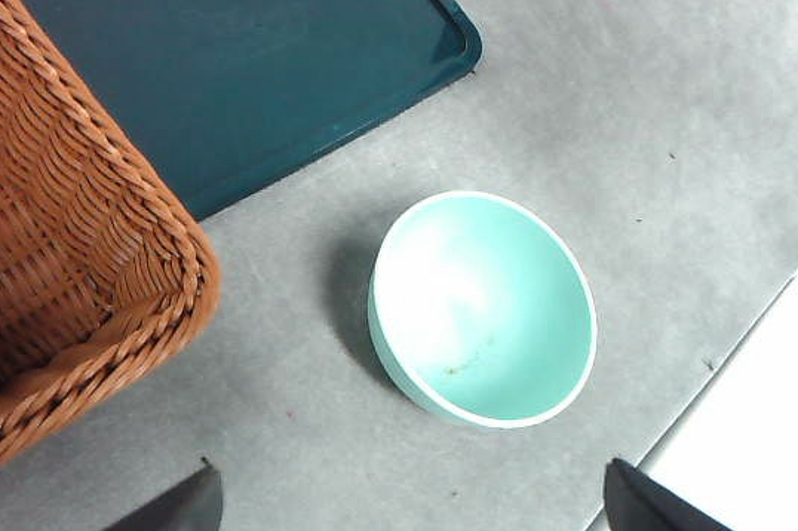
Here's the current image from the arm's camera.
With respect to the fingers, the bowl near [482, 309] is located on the right.
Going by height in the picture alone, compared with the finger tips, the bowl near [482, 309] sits higher.
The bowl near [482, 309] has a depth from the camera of 386 millimeters.
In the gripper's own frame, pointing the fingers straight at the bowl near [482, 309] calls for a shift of 37 millimeters right and 58 millimeters down.
